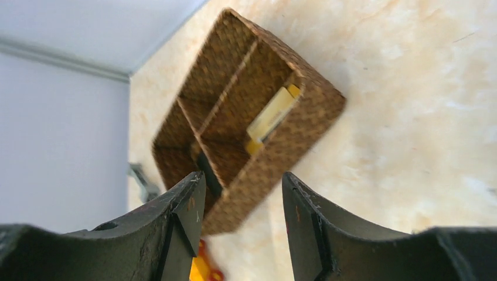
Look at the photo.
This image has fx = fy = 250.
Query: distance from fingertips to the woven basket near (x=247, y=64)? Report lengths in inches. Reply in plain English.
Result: From the fingertips, the distance to the woven basket comes to 7.0 inches.
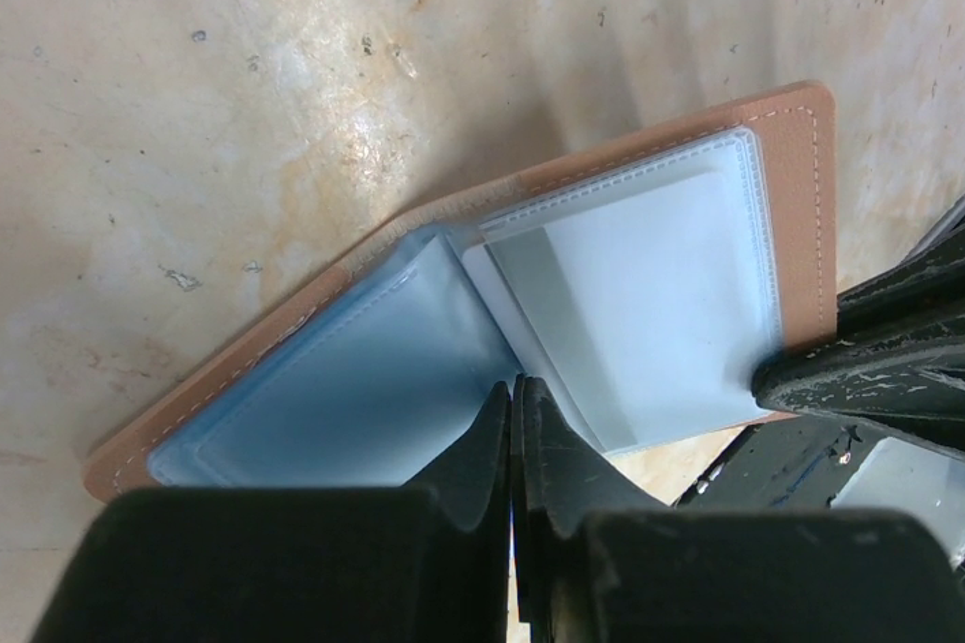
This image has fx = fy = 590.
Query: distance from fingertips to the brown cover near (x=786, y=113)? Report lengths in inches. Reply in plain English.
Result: From the fingertips, the distance to the brown cover comes to 3.4 inches.
